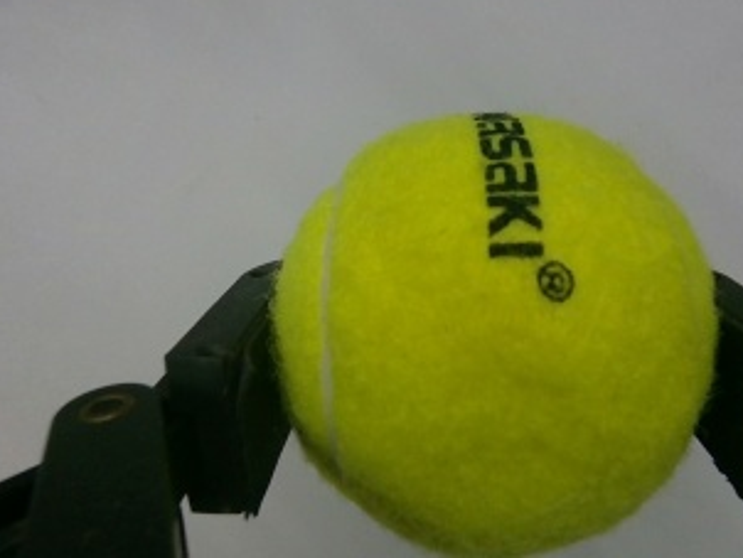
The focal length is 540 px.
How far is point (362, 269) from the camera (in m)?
0.065
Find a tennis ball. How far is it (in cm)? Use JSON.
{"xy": [495, 318], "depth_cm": 6.1}
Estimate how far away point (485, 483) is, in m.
0.063
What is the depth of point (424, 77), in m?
0.218
